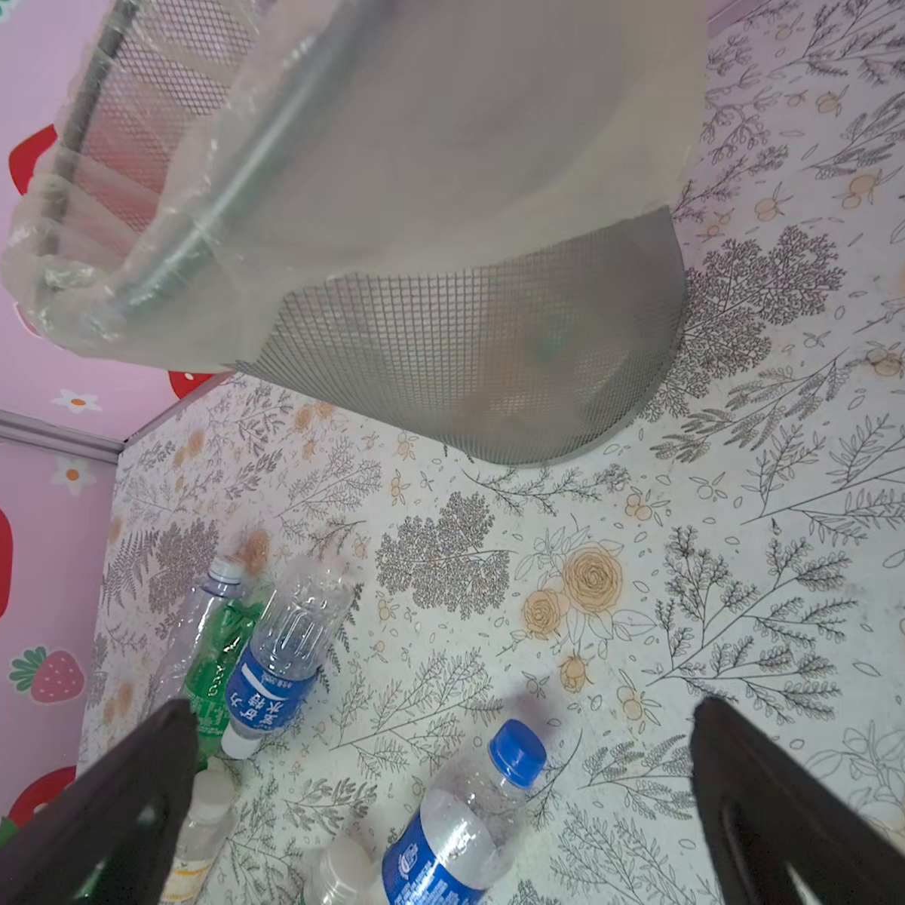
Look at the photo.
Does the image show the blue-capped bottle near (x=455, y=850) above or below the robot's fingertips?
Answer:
Below.
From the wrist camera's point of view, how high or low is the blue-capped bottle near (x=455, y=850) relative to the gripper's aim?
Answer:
Down: 232 millimetres.
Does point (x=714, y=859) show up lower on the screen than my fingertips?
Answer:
Yes.
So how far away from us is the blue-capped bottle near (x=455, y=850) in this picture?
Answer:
284 millimetres.
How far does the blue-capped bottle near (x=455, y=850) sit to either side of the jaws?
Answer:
Right: 8 millimetres.
